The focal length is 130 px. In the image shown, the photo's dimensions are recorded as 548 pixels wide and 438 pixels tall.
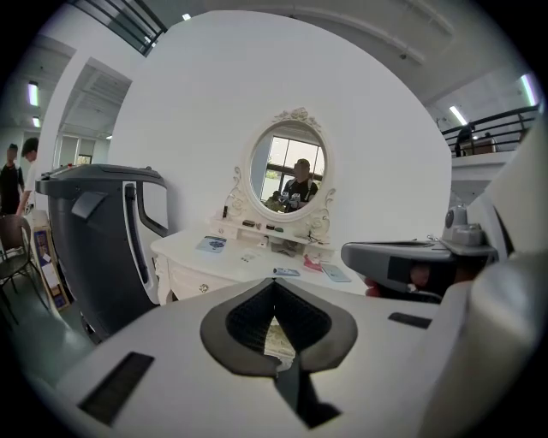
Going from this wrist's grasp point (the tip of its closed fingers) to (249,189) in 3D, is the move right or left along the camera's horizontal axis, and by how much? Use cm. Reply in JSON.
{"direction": "left", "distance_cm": 14.7}

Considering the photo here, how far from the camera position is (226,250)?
1.843 ft

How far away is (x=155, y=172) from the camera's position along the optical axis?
0.607 meters

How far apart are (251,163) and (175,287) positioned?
752 millimetres

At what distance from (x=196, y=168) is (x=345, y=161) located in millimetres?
941

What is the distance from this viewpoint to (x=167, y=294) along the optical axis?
1.545ft

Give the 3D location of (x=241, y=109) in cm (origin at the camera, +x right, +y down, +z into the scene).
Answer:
(-20.1, -68.9, 66.2)

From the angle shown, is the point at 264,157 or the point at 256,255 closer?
the point at 256,255

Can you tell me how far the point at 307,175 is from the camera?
74.5cm

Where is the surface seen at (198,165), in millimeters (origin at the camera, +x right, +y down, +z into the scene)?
(-487, -343, 743)

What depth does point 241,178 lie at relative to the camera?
738 millimetres

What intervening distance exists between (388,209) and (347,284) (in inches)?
25.19

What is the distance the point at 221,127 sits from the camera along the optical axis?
692mm

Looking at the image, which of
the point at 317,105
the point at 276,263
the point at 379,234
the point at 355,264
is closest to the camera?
the point at 355,264

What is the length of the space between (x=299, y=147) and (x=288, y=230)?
1.673 feet

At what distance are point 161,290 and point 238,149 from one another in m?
0.875

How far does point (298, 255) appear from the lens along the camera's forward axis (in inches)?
26.33

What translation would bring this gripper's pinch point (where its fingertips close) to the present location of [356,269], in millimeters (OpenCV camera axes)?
(76, -2, 2)

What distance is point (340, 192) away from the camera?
2.366 ft

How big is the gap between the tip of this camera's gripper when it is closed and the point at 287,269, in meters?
0.438

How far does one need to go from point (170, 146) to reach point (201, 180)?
0.404m

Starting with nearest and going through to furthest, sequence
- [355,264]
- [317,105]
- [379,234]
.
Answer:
[355,264]
[317,105]
[379,234]

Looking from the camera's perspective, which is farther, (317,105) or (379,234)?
(379,234)

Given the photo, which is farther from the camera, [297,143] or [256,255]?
[297,143]

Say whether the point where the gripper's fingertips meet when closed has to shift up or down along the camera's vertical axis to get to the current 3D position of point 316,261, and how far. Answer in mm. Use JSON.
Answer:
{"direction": "down", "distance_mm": 153}

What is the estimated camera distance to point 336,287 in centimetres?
44.7

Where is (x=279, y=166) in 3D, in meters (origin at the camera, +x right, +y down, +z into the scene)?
(0.040, -0.313, 0.750)
